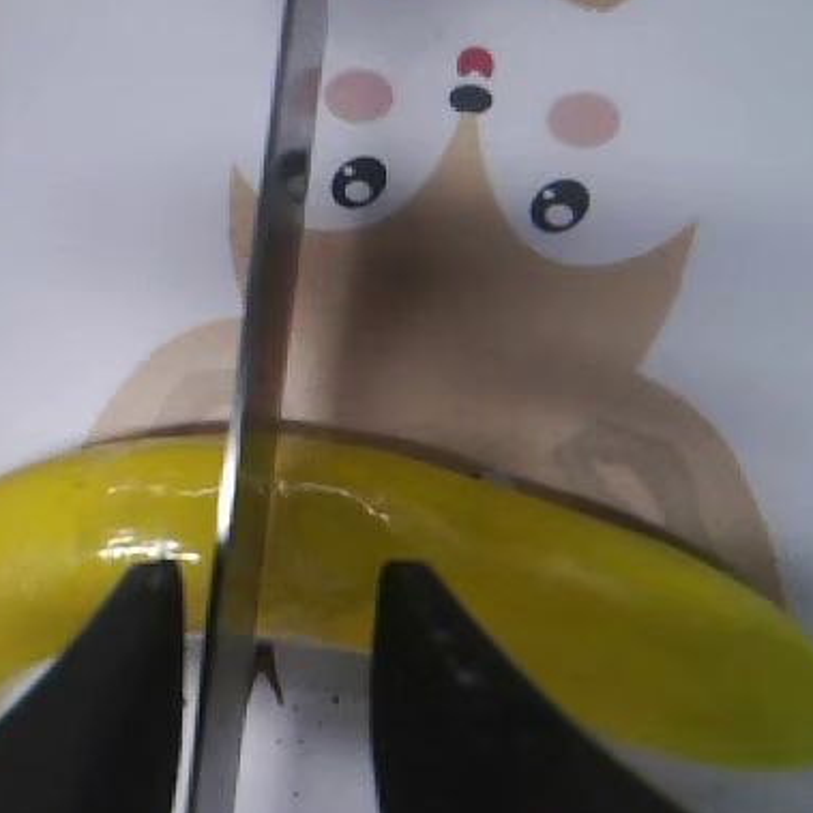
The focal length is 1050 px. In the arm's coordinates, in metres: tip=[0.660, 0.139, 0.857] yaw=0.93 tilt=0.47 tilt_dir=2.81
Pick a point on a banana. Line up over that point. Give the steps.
Banana: at (661, 653)
Spot straight below the gripper: (318, 596)
Offset right in the image: about 0.052 m
Offset up in the image: about -0.008 m
Image right, in the arm's axes = (cos(yaw), sin(yaw)) = (cos(0.93), sin(0.93)) = (0.598, 0.802)
Image up, in the arm's axes = (-sin(yaw), cos(yaw)) = (-0.802, 0.598)
Move = offset right * image right + offset up * image up = 0.052 * (0.598, 0.802) + (-0.008) * (-0.802, 0.598) = (0.038, 0.037) m
Target = tip + move = (0.660, 0.139) + (0.038, 0.037) = (0.698, 0.176) m
Distance to move = sqrt(0.038^2 + 0.037^2) = 0.053 m
Lined up already (within 0.02 m)? 0.053 >= 0.02, so no
